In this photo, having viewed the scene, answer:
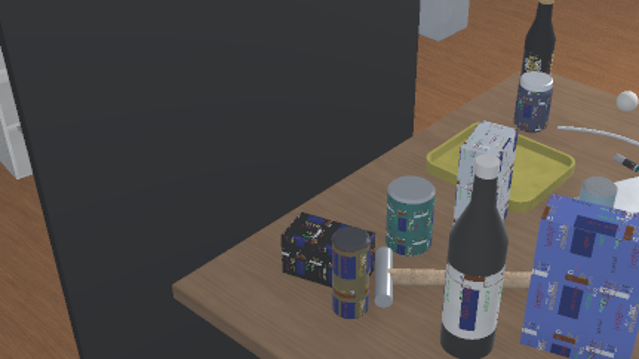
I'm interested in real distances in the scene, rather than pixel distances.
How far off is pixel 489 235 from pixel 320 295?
1.062ft

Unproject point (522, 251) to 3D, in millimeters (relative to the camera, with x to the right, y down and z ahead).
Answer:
(326, 115, 1349)

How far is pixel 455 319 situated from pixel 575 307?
159 mm

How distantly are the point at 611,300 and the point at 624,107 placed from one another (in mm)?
733

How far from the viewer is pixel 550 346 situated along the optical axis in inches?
45.52

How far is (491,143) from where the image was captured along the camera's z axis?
1.30 metres

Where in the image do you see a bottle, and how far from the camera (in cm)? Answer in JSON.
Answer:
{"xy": [540, 37], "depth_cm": 166.3}

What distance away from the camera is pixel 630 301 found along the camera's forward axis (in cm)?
106.1

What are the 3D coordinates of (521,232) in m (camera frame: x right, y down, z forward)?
(0.334, 0.087, 1.391)

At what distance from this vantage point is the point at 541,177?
1519mm

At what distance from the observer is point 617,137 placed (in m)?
1.63

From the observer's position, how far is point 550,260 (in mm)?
1082

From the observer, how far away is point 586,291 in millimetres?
1083

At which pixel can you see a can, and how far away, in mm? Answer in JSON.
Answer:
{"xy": [350, 272], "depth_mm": 1173}

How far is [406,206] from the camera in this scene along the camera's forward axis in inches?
50.64

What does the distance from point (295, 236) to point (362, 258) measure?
143mm
